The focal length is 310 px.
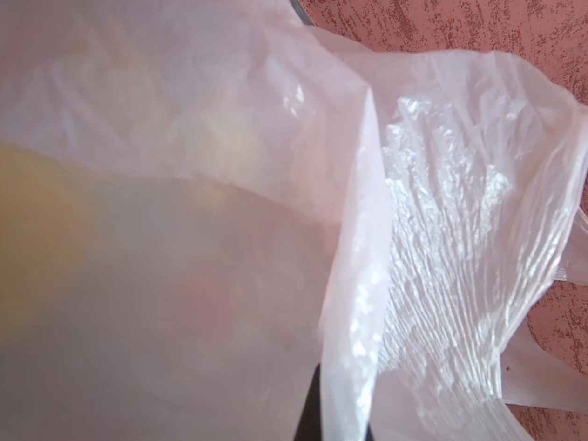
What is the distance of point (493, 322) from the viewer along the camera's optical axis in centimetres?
11.0

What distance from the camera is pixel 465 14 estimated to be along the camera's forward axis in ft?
1.547

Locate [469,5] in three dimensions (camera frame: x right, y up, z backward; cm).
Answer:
(28.5, 32.7, -45.9)

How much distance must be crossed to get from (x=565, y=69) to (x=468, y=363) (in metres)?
0.730

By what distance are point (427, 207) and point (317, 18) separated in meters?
0.511

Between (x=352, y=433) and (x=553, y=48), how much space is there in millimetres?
733

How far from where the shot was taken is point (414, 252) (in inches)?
4.26

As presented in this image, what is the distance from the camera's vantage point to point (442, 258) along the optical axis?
0.108 metres

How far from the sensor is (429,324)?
0.113 meters

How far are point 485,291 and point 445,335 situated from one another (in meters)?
0.021

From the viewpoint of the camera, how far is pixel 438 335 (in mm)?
114

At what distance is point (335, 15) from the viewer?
50.1 centimetres

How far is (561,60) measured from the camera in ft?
1.747

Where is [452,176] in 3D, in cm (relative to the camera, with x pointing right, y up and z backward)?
(5.6, 1.4, -10.3)

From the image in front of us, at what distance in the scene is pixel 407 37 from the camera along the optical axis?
0.519m

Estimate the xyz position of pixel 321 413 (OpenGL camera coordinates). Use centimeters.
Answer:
(0.6, -3.6, -6.6)
